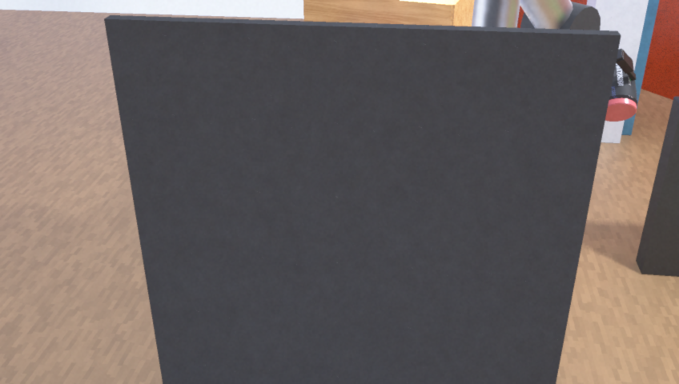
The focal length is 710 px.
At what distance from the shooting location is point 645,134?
3896mm

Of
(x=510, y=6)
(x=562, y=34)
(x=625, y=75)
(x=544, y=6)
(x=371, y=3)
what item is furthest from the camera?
(x=371, y=3)

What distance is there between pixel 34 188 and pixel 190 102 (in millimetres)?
2678

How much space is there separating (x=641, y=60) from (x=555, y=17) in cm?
263.5

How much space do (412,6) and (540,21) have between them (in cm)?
51.2

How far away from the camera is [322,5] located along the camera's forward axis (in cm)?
189.3

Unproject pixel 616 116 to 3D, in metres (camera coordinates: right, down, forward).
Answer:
(0.618, -0.168, 1.592)

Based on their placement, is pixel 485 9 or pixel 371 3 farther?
pixel 371 3

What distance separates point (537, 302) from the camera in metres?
1.078

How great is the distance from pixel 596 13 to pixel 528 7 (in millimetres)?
165

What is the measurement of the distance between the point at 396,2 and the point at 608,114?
59.4 cm

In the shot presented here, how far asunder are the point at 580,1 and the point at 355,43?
4.289 metres

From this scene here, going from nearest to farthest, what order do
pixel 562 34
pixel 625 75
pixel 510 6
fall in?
pixel 562 34
pixel 510 6
pixel 625 75

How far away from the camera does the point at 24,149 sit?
3.758 m

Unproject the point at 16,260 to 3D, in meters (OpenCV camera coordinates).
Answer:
(-1.282, 0.272, 2.836)

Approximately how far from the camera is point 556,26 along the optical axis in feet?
4.477

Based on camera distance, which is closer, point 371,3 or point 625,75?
point 625,75

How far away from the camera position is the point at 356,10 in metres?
1.863

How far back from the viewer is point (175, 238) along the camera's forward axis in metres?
1.108

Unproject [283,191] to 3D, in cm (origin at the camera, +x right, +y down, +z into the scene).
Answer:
(-8.2, -0.1, 104.4)

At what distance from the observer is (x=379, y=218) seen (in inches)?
41.12

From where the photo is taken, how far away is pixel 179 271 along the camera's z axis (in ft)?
3.732
